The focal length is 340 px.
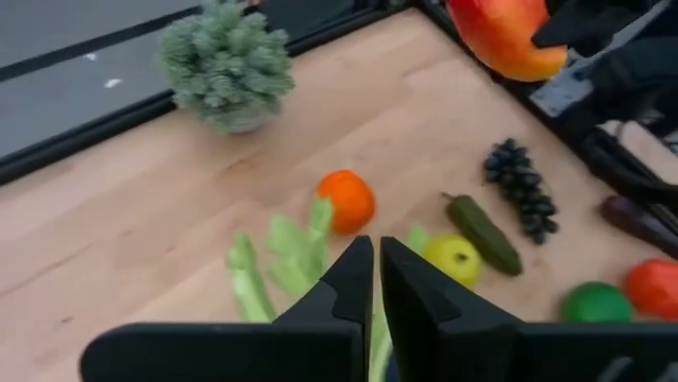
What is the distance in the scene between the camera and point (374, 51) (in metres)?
0.584

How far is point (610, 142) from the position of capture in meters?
0.571

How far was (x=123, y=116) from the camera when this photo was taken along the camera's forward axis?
42.3cm

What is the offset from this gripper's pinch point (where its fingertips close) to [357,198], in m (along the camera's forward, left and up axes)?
(0.274, -0.008, 0.014)

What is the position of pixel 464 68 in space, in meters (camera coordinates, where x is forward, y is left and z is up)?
(0.610, -0.219, 0.225)

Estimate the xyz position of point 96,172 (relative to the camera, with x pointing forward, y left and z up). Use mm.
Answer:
(405, 292, 26)

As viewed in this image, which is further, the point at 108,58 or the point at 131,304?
the point at 108,58

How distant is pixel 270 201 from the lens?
43.2 cm

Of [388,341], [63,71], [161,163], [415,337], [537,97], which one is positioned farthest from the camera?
[63,71]

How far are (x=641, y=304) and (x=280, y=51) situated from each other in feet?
1.839

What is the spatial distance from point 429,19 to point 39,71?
1.599 metres

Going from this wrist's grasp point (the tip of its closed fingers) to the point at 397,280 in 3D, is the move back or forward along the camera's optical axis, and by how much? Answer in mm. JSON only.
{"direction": "back", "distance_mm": 29}

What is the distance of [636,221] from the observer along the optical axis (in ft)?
1.643

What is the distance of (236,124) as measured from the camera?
1.373ft

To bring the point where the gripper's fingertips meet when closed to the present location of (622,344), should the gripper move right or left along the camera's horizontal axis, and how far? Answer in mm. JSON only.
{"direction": "right", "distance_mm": 19}

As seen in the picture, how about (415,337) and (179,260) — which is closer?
(415,337)

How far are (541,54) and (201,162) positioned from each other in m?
0.383

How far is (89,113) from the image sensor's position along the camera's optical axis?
1359mm

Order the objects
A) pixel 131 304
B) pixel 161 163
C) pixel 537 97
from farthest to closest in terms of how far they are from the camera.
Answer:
pixel 537 97, pixel 161 163, pixel 131 304

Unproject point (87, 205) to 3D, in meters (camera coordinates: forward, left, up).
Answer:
(0.387, 0.289, -0.012)

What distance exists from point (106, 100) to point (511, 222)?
5.165 ft

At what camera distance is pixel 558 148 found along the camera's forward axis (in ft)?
1.873

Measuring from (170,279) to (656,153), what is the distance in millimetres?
802

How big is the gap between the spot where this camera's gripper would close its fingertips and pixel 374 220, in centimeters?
34.1

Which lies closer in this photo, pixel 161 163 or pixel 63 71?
pixel 161 163

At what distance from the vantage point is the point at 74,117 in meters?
1.340

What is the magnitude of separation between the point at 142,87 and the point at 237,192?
1.336m
